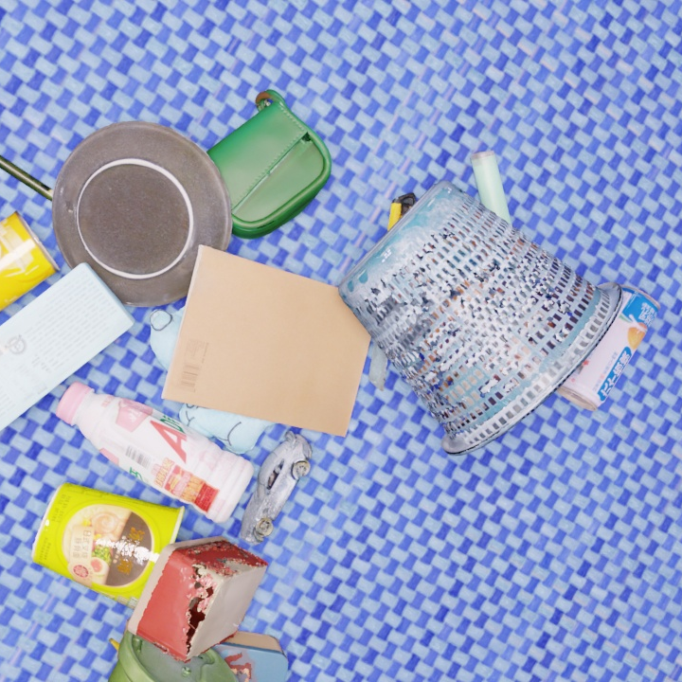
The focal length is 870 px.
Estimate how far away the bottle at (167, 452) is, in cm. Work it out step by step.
Opposite edges: (62, 395), (242, 495)
Real size: about 20.2 cm
Size in the image = sqrt((242 - 62)^2 + (495 - 395)^2) = 206 px
Depth = focal length * real size / size in the image = 870 * 20.2 / 206 = 85.3 cm
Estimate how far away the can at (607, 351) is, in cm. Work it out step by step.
Opposite edges: (645, 292), (575, 405)
Real size: about 14.5 cm
Size in the image = sqrt((645 - 575)^2 + (405 - 292)^2) = 133 px
Depth = focal length * real size / size in the image = 870 * 14.5 / 133 = 94.8 cm
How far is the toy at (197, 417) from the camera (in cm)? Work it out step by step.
Opposite edges: (149, 314), (252, 449)
Real size: about 17.1 cm
Size in the image = sqrt((252 - 149)^2 + (449 - 314)^2) = 170 px
Depth = focal length * real size / size in the image = 870 * 17.1 / 170 = 87.5 cm
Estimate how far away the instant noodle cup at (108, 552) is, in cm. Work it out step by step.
Opposite edges: (57, 488), (174, 542)
Real size: about 12.4 cm
Size in the image = sqrt((174 - 57)^2 + (542 - 488)^2) = 129 px
Depth = focal length * real size / size in the image = 870 * 12.4 / 129 = 83.6 cm
